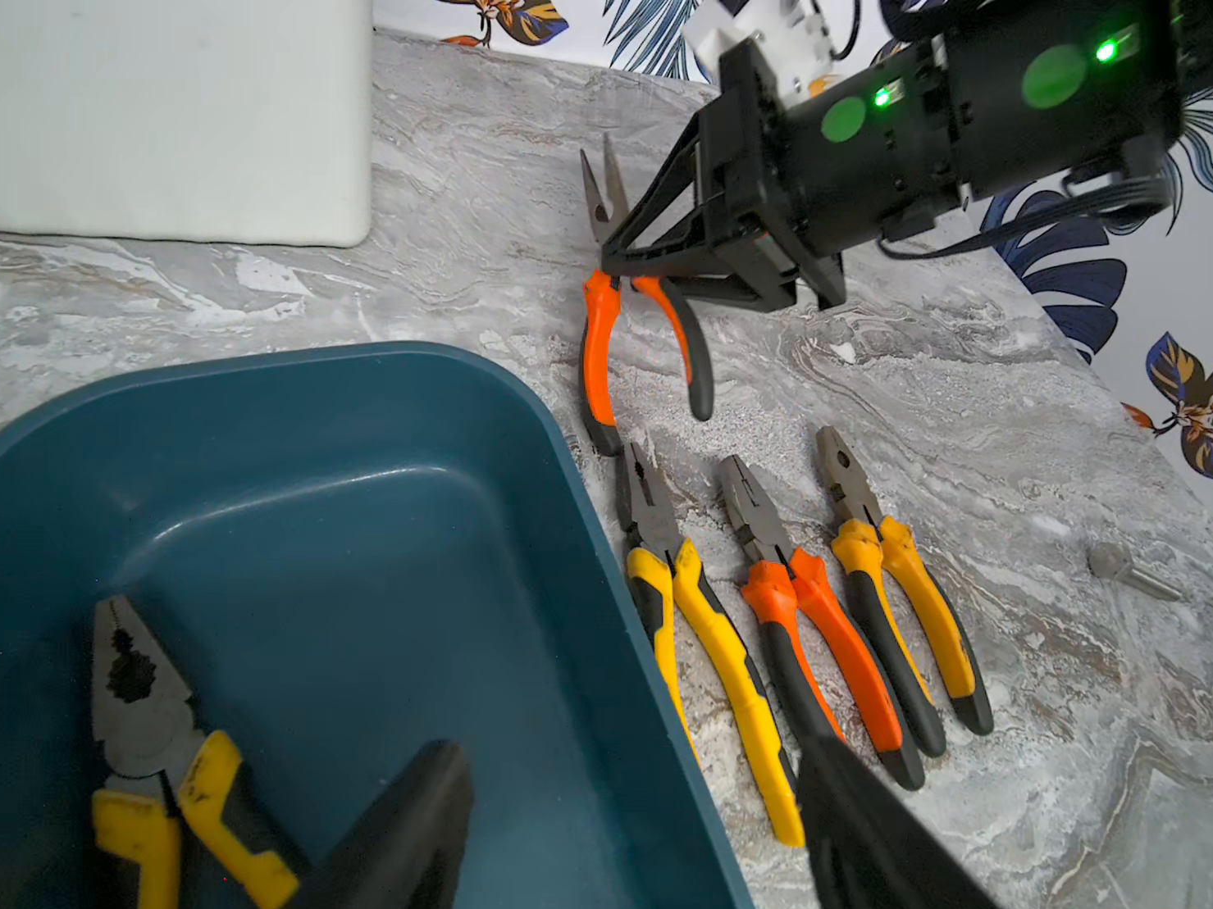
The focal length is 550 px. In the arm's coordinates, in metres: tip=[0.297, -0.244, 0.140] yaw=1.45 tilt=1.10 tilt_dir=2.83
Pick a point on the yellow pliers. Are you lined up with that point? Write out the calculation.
Yellow pliers: at (180, 773)
Spot straight below the gripper: (513, 815)
Gap right in the picture ≈ -0.099 m
Gap up in the picture ≈ 0.008 m
Picture right, in the arm's axes = (cos(yaw), sin(yaw)) = (cos(1.45), sin(1.45)) = (0.121, 0.993)
Picture up, in the arm's axes = (-sin(yaw), cos(yaw)) = (-0.993, 0.121)
Move = gap right × picture right + gap up × picture up = -0.099 × (0.121, 0.993) + 0.008 × (-0.993, 0.121) = (-0.020, -0.097) m
Target = tip + move = (0.297, -0.244) + (-0.020, -0.097) = (0.277, -0.341) m
Length of the move = √((-0.020)² + (-0.097)²) = 0.099 m
Lined up (within 0.02 m)? 0.099 ≥ 0.02, so no
